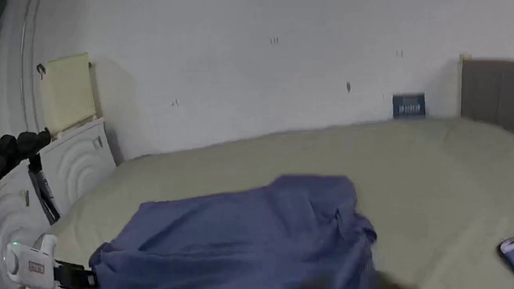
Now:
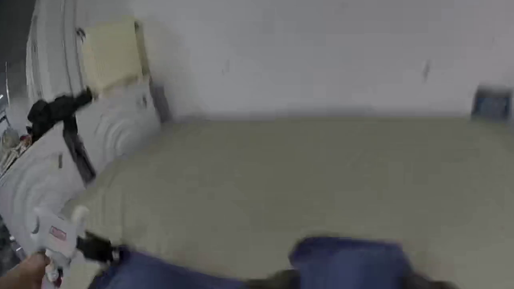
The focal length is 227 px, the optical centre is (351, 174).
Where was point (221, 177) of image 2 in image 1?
[189, 186]
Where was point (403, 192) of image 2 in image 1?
[336, 168]
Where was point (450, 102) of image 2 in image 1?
[372, 112]
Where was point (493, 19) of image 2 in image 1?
[399, 37]
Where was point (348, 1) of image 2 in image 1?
[279, 38]
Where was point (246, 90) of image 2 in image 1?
[195, 124]
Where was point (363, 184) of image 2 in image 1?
[305, 169]
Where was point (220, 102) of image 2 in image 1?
[171, 138]
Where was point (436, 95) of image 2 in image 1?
[359, 108]
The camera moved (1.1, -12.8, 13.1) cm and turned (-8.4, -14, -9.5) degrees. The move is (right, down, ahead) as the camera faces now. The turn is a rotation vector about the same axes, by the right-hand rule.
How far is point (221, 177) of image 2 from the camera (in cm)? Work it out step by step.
In image 1: (189, 186)
Lens distortion: too large to triangulate
Depth by eye ~ 50.7 cm
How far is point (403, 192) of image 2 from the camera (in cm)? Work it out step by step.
In image 1: (336, 168)
Lens distortion: small
Corrected for the turn = (336, 168) rotated by (8.4, 14, 9.5) degrees = (396, 136)
Parallax in y = 136 - 192 = -56 px
Pixels from centre = 136 - 174 = -38 px
Depth = (focal length * move down - pixels from centre * move ahead) / parallax = (227 * (-12.8) - (-38) * 13.1) / (-56) = (-2905.6 - (-497.8)) / (-56) = -2407.8 / (-56) = 43.0 cm
